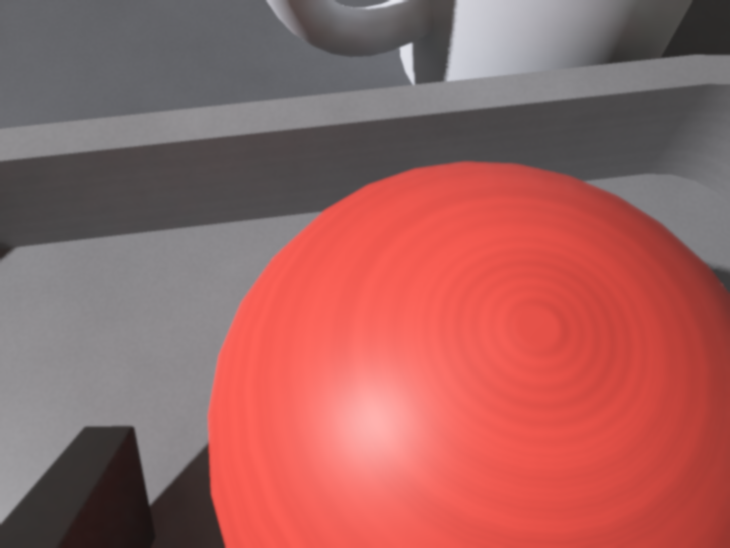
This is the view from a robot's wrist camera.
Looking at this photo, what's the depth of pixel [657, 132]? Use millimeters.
121 millimeters
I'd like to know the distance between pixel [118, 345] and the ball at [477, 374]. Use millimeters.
92 millimeters
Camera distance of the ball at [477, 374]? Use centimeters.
4.5 centimeters
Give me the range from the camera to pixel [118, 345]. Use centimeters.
11.7 centimeters
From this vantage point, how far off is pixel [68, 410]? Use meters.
0.111 meters
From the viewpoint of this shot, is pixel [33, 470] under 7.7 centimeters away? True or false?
false
